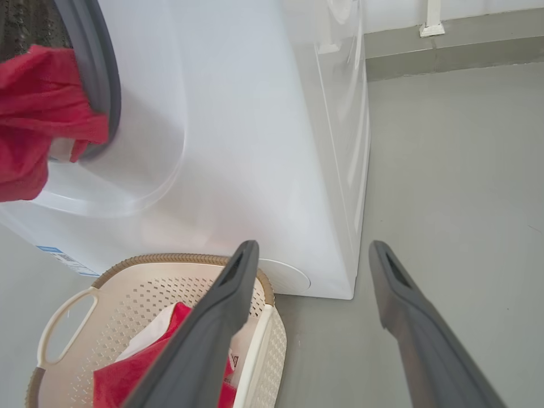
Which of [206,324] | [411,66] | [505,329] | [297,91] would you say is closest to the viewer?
[206,324]

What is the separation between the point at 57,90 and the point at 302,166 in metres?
0.212

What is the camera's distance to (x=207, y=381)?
6.1cm

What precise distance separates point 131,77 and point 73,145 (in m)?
0.105

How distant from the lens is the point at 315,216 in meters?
0.286

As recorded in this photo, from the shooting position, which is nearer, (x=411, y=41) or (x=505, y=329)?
(x=505, y=329)

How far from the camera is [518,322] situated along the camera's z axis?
33.1 cm

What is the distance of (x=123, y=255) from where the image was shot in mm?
489

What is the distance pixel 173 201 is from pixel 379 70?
0.860m

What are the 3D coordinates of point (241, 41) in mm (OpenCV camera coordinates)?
(-19, -101, 184)

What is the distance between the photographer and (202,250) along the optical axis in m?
0.400

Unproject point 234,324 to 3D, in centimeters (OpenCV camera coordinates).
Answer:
(-1.1, 3.6, 8.2)

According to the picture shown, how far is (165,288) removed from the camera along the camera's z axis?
472 millimetres

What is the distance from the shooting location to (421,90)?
81.0cm

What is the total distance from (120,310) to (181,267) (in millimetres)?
131

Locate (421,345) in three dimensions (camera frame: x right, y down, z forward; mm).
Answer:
(35, 33, 59)

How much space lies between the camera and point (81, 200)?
413 millimetres

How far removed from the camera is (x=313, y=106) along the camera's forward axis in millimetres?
211

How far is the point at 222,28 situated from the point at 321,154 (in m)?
0.111

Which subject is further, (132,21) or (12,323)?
(12,323)

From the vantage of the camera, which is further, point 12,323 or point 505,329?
point 12,323

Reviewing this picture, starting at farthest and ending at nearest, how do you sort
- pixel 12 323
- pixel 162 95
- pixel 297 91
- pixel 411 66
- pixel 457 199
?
pixel 411 66, pixel 12 323, pixel 457 199, pixel 162 95, pixel 297 91

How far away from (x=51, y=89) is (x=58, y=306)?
59.4cm
